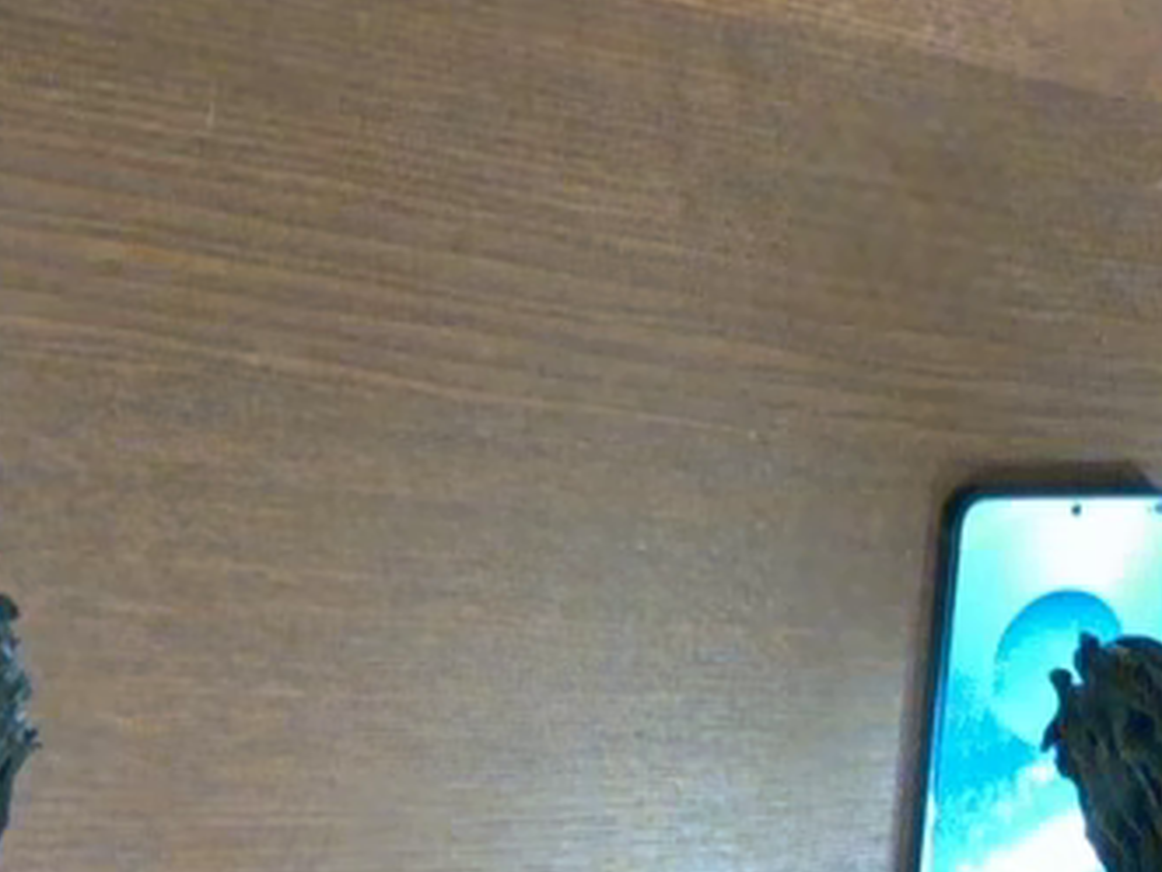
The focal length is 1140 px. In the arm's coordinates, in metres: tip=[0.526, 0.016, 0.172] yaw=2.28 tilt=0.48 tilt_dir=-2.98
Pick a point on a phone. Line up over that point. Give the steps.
Phone: pixel (1065, 558)
Where the gripper would land: (361, 390)
Error right in the picture ≈ 0.195 m
Error up in the picture ≈ -0.053 m
Picture right, in the arm's axes = (cos(yaw), sin(yaw)) = (cos(2.28), sin(2.28)) = (-0.651, 0.759)
Picture up, in the arm's axes = (-sin(yaw), cos(yaw)) = (-0.759, -0.651)
Move = error right * picture right + error up * picture up = 0.195 * (-0.651, 0.759) + (-0.053) * (-0.759, -0.651) = (-0.087, 0.183) m
Goal = tip + move = (0.526, 0.016) + (-0.087, 0.183) = (0.439, 0.199) m
Length of the move = sqrt((-0.087)^2 + 0.183^2) = 0.203 m
Lined up already (within 0.02 m)? 0.203 >= 0.02, so no
